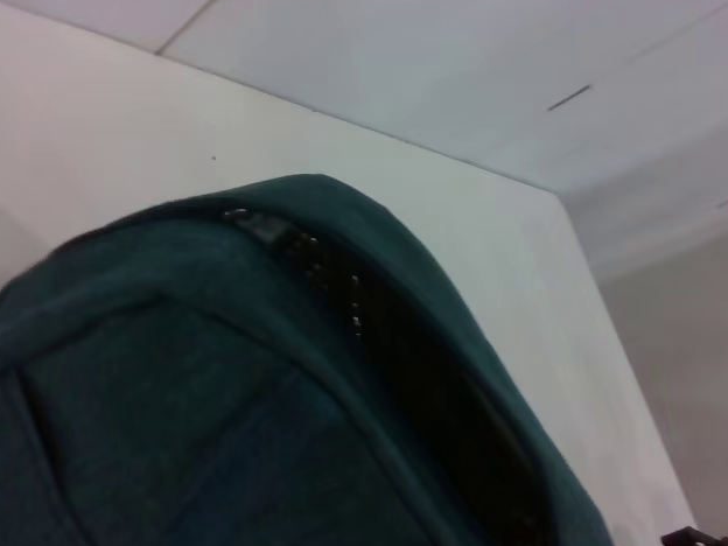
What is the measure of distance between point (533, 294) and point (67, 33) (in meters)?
0.523

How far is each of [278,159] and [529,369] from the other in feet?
1.091

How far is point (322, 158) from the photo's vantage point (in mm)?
550

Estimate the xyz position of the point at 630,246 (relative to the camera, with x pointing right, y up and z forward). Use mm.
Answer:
(514, 51, 1387)

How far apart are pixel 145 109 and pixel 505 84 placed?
1.065 ft

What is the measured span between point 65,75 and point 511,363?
44.9 cm

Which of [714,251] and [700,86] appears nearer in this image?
[700,86]

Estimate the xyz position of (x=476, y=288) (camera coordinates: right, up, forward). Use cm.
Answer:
(10.6, -1.5, 66.7)

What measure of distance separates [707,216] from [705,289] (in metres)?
0.346

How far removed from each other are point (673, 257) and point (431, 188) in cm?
115.3

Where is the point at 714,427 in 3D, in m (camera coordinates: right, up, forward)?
(0.797, -0.352, 1.639)

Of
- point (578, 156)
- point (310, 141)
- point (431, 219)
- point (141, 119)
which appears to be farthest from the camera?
point (578, 156)

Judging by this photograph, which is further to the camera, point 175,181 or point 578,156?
point 578,156

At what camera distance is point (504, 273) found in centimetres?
72.7

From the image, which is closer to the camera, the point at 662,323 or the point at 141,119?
the point at 141,119

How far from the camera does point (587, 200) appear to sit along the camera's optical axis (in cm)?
101.3

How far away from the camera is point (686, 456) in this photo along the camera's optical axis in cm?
167.4

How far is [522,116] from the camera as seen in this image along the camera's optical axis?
689 millimetres

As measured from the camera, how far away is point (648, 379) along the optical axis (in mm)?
1712

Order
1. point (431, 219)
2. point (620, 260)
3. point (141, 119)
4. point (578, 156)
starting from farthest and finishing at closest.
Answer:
1. point (620, 260)
2. point (578, 156)
3. point (431, 219)
4. point (141, 119)

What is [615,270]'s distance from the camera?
62.41 inches

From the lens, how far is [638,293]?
170.1cm

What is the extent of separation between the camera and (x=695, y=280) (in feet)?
5.361
